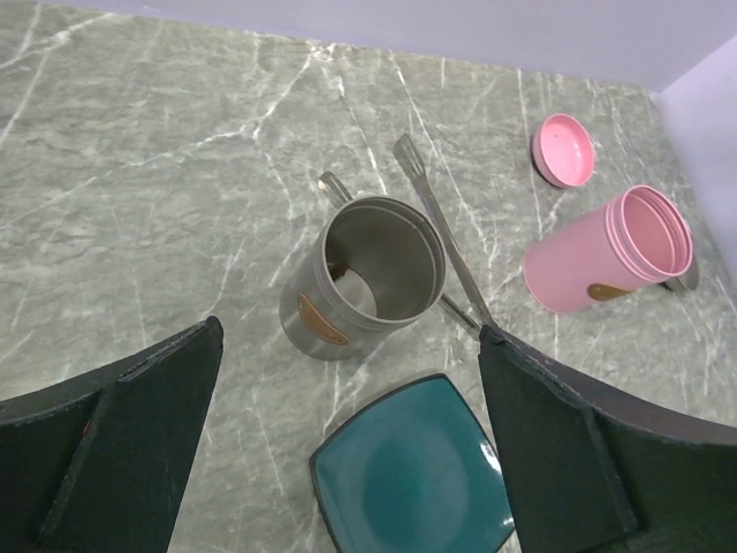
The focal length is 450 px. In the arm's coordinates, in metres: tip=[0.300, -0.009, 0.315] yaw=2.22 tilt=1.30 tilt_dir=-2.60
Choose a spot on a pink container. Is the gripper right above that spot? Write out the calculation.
Pink container: pixel (630, 244)
Where the gripper would land: (244, 419)
Gap right in the picture ≈ 0.349 m
Gap up in the picture ≈ 0.172 m
Picture right, in the arm's axes = (cos(yaw), sin(yaw)) = (cos(2.22), sin(2.22)) = (-0.605, 0.797)
Picture up, in the arm's axes = (-sin(yaw), cos(yaw)) = (-0.797, -0.605)
Move = gap right × picture right + gap up × picture up = 0.349 × (-0.605, 0.797) + 0.172 × (-0.797, -0.605) = (-0.348, 0.174) m
Goal = tip + move = (0.300, -0.009) + (-0.348, 0.174) = (-0.048, 0.165) m
Length of the move = √((-0.348)² + 0.174²) = 0.389 m
Lined up (within 0.02 m)? 0.389 ≥ 0.02, so no
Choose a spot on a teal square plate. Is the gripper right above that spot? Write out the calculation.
Teal square plate: pixel (408, 480)
Where the gripper would land: (244, 419)
Gap right in the picture ≈ 0.160 m
Gap up in the picture ≈ -0.051 m
Picture right, in the arm's axes = (cos(yaw), sin(yaw)) = (cos(2.22), sin(2.22)) = (-0.605, 0.797)
Picture up, in the arm's axes = (-sin(yaw), cos(yaw)) = (-0.797, -0.605)
Move = gap right × picture right + gap up × picture up = 0.160 × (-0.605, 0.797) + (-0.051) × (-0.797, -0.605) = (-0.056, 0.158) m
Goal = tip + move = (0.300, -0.009) + (-0.056, 0.158) = (0.244, 0.149) m
Length of the move = √((-0.056)² + 0.158²) = 0.168 m
Lined up (within 0.02 m)? 0.168 ≥ 0.02, so no
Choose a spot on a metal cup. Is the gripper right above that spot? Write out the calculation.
Metal cup: pixel (370, 277)
Where the gripper would land: (244, 419)
Gap right in the picture ≈ 0.109 m
Gap up in the picture ≈ 0.145 m
Picture right, in the arm's axes = (cos(yaw), sin(yaw)) = (cos(2.22), sin(2.22)) = (-0.605, 0.797)
Picture up, in the arm's axes = (-sin(yaw), cos(yaw)) = (-0.797, -0.605)
Move = gap right × picture right + gap up × picture up = 0.109 × (-0.605, 0.797) + 0.145 × (-0.797, -0.605) = (-0.182, -0.001) m
Goal = tip + move = (0.300, -0.009) + (-0.182, -0.001) = (0.118, -0.010) m
Length of the move = √((-0.182)² + (-0.001)²) = 0.182 m
Lined up (within 0.02 m)? 0.182 ≥ 0.02, so no
